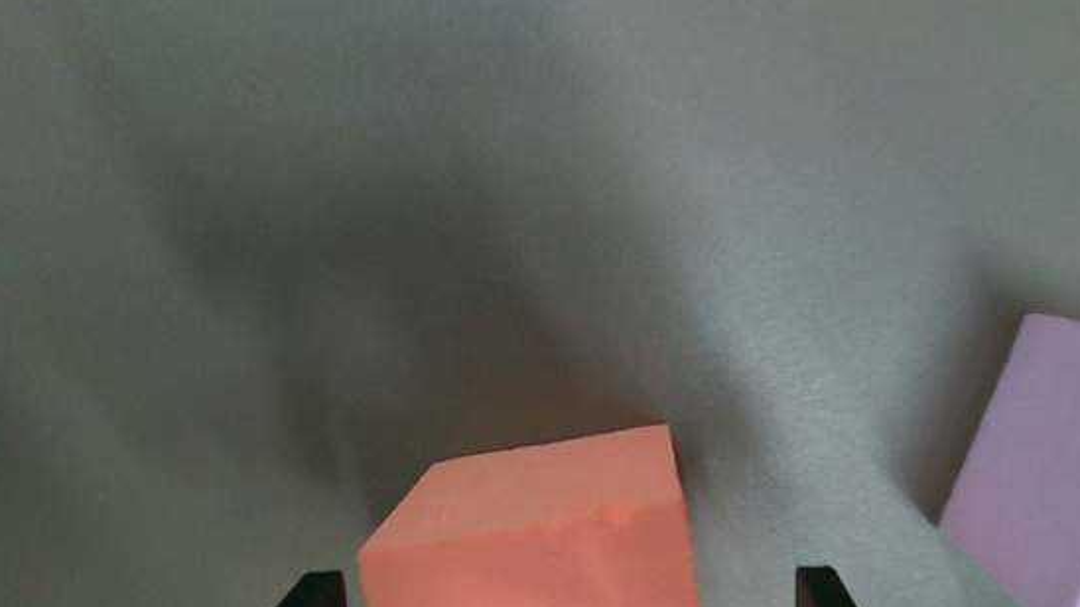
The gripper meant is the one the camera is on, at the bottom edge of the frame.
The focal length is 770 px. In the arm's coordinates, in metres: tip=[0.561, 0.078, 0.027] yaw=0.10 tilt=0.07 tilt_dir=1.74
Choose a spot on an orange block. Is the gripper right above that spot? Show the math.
Orange block: at (529, 576)
Where the gripper would land: (573, 580)
Error right in the picture ≈ -0.006 m
Error up in the picture ≈ 0.013 m
Picture right, in the arm's axes = (cos(yaw), sin(yaw)) = (cos(0.10), sin(0.10)) = (0.995, 0.100)
Picture up, in the arm's axes = (-sin(yaw), cos(yaw)) = (-0.100, 0.995)
Move = error right * picture right + error up * picture up = -0.006 * (0.995, 0.100) + 0.013 * (-0.100, 0.995) = (-0.007, 0.012) m
Goal = tip + move = (0.561, 0.078) + (-0.007, 0.012) = (0.554, 0.090) m
Distance to move = sqrt((-0.007)^2 + 0.012^2) = 0.014 m
Lined up (within 0.02 m)? 0.014 < 0.02, so yes
